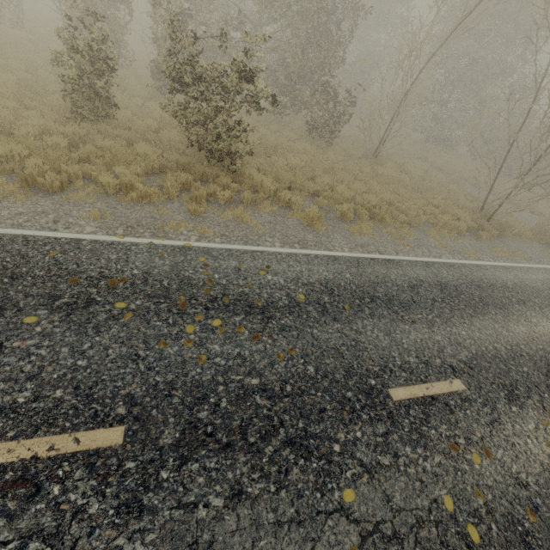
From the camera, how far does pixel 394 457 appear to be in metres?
3.39

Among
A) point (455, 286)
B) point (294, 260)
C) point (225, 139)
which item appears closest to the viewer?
point (294, 260)

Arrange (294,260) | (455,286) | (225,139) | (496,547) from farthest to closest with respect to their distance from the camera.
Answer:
(225,139)
(455,286)
(294,260)
(496,547)

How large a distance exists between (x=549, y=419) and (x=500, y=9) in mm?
24406

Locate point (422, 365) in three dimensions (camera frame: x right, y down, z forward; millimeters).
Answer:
(2491, 1533, 4648)

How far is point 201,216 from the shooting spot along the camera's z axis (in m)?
6.93

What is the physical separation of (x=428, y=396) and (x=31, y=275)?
6.24m

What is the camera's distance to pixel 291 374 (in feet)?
12.8

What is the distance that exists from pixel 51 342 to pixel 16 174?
5276mm

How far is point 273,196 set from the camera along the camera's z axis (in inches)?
349

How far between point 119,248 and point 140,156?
15.8ft

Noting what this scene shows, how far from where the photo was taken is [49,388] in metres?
2.99

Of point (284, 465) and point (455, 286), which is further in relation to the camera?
point (455, 286)

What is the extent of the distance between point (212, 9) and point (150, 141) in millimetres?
11909

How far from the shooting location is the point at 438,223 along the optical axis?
10.7 meters

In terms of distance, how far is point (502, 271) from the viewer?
8.64 m

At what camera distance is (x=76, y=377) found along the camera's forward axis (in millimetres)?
3148

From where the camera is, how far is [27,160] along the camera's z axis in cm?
605

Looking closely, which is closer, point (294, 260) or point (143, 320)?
point (143, 320)

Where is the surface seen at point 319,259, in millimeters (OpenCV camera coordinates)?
(1049, -377, 6520)

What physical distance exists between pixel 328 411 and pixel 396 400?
1.13 m

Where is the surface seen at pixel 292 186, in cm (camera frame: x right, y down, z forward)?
(65, -329, 1016)

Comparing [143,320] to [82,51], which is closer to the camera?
[143,320]
